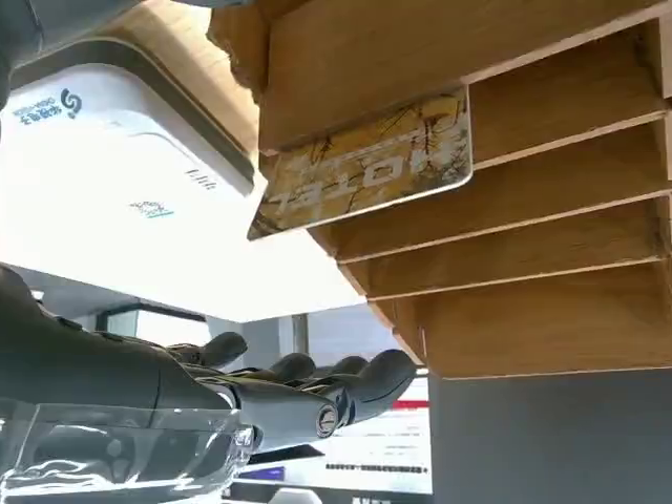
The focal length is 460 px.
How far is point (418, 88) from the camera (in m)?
0.113
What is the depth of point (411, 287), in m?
0.180
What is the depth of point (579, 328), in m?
0.188
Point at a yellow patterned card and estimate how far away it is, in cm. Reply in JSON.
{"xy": [363, 162], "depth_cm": 10.9}
